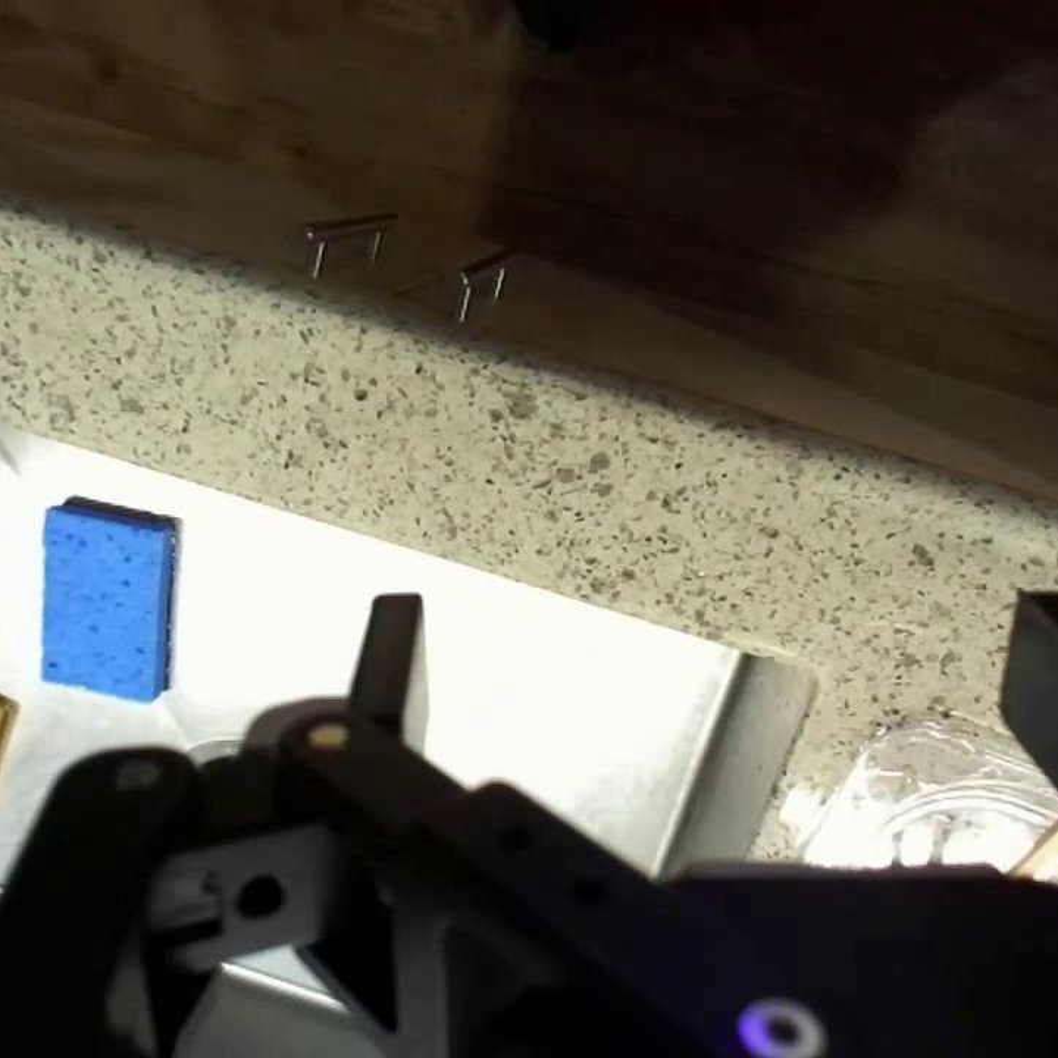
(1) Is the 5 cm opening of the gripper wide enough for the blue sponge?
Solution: no
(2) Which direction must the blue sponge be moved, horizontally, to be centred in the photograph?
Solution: right
